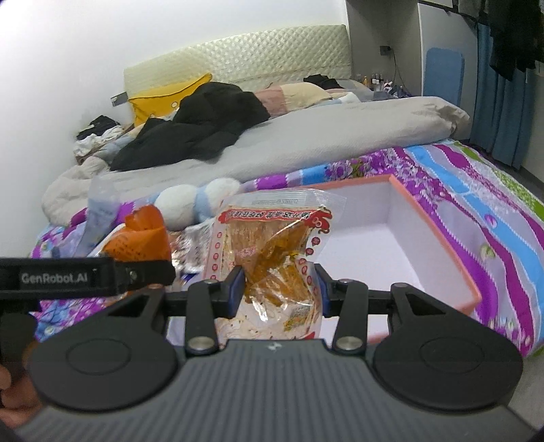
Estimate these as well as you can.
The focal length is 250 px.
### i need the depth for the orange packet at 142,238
15.2 cm

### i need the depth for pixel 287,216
14.7 cm

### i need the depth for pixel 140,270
12.4 cm

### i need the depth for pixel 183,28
147.2 cm

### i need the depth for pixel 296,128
84.4 cm

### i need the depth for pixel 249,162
70.0 cm

